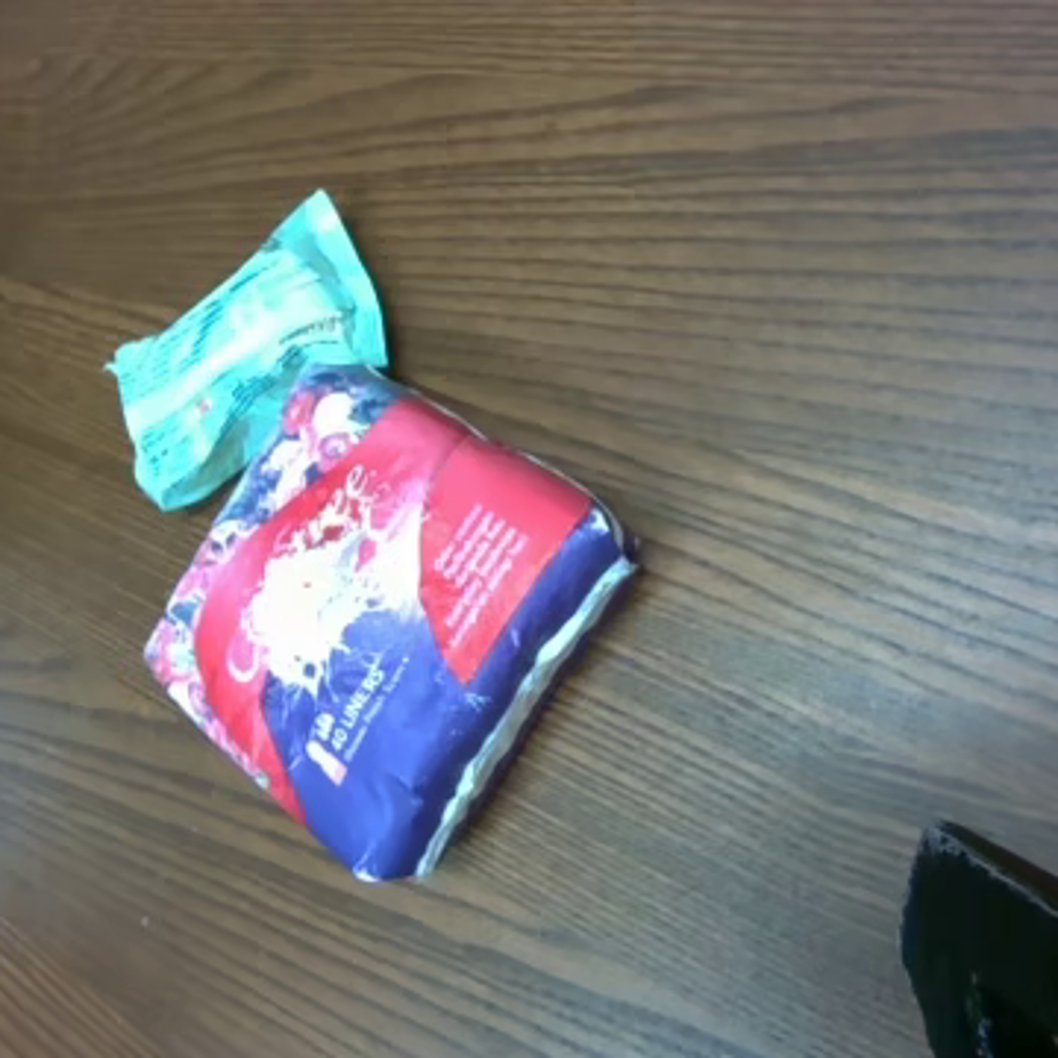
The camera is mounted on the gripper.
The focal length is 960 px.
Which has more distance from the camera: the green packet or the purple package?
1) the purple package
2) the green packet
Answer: 2
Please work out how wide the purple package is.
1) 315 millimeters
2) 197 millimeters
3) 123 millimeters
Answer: 3
